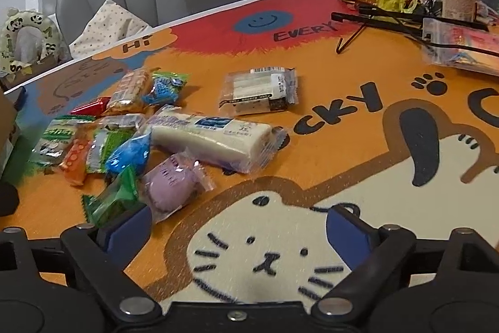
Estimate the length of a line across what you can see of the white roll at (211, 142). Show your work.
True size ≈ 4.1 cm
Edge pixels: (207, 164), (216, 117)
Size in the image = √((216 - 207)² + (164 - 117)²) = 48 px
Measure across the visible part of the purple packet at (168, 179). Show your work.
True size ≈ 3.7 cm
Edge pixels: (158, 164), (185, 205)
Size in the image = √((185 - 158)² + (205 - 164)²) = 49 px
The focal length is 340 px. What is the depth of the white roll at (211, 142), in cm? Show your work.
Distance from the camera = focal length × true size / size in the image = 340 × 4.1 / 48 = 29.0 cm
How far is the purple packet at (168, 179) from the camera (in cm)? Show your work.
Distance from the camera = focal length × true size / size in the image = 340 × 3.7 / 49 = 25.7 cm
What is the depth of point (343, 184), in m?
0.238
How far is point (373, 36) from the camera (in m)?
0.402
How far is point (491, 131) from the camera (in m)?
0.238
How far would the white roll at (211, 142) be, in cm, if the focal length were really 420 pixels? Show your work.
Distance from the camera = focal length × true size / size in the image = 420 × 4.1 / 48 = 35.9 cm
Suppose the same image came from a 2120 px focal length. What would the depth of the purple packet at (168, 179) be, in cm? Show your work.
Distance from the camera = focal length × true size / size in the image = 2120 × 3.7 / 49 = 160.1 cm
